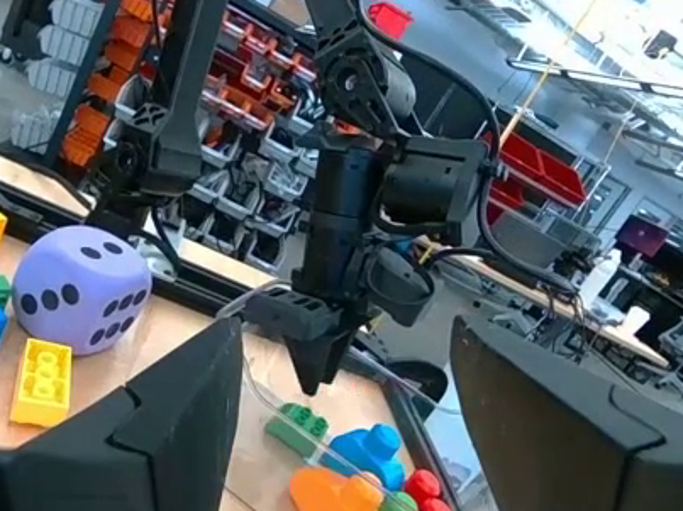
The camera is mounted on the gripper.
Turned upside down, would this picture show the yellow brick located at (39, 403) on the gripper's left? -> no
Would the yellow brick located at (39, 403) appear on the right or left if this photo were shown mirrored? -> right
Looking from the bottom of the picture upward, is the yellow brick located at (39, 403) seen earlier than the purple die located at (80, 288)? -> yes
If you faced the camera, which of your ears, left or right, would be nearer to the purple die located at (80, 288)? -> right
